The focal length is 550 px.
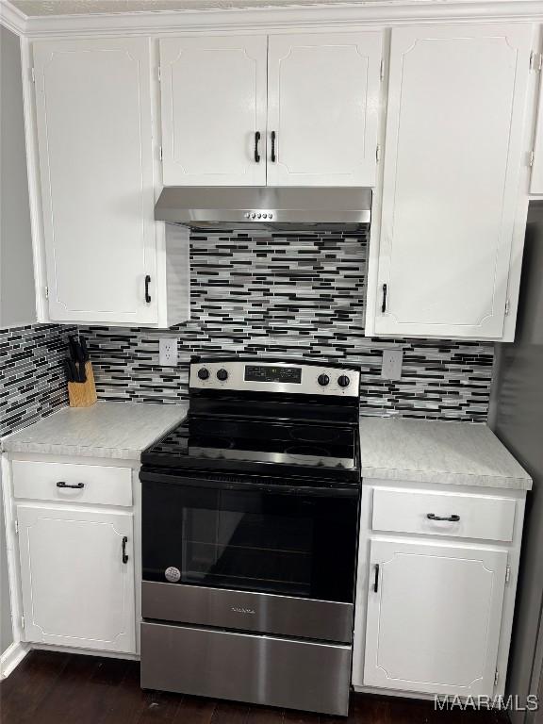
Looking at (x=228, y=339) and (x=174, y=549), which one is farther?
(x=228, y=339)

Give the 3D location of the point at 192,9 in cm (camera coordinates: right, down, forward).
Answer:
(-27, -120, 187)

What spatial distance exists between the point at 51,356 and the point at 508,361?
186 cm

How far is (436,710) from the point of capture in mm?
1931

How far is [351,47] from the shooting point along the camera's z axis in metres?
1.84

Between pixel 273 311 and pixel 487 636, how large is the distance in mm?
1446

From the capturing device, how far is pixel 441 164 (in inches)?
73.7

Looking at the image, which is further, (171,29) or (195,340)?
(195,340)

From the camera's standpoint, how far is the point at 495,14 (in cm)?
176

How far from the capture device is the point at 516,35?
1.77m

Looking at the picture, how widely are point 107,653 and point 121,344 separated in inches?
49.5

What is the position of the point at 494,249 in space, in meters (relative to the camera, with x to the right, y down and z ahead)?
(0.77, -0.39, 1.90)

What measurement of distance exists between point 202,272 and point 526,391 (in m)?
1.37

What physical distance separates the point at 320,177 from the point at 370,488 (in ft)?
3.55

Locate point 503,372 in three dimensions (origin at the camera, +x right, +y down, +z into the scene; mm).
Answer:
(908, 42, 2146)

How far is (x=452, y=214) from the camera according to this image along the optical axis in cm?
189

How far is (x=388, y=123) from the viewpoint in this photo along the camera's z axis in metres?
1.87

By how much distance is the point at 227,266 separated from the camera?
7.79ft

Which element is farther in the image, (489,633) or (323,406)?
(323,406)

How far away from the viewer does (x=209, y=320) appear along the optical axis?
2424mm

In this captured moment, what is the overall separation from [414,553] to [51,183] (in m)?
1.87
